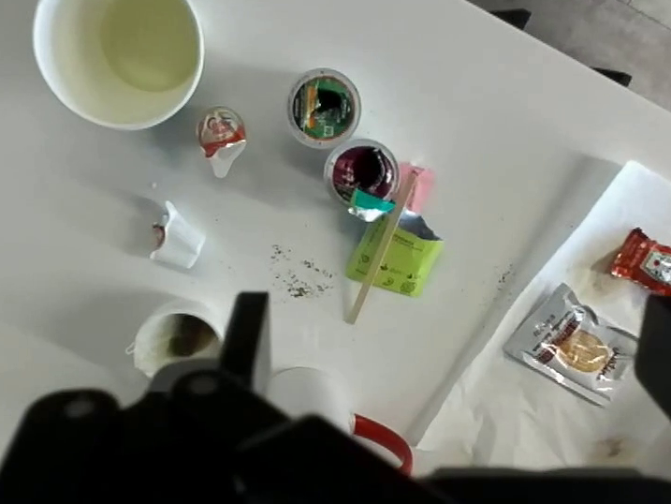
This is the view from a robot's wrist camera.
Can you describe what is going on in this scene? A white table is littered with what looks like the leftovers of a drinks break, including cups, used pods, torn sachets and a stirring stick. Some dark crumbs are spilled on the tabletop, and a white paper sheet on the right holds small wrapped packets. Dark parts of the gripper block some of the view along the bottom.
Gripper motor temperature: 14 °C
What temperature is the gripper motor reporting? The gripper motor is reporting 14 °C.
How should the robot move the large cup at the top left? Grip it gently by the sides and keep it upright, because there is liquid inside.
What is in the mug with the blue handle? The curved handle in view is red, not blue, and the gripper hides too much to see what is inside.
For this image, determine the depth of the pink sachet near (422, 185). 49.7cm.
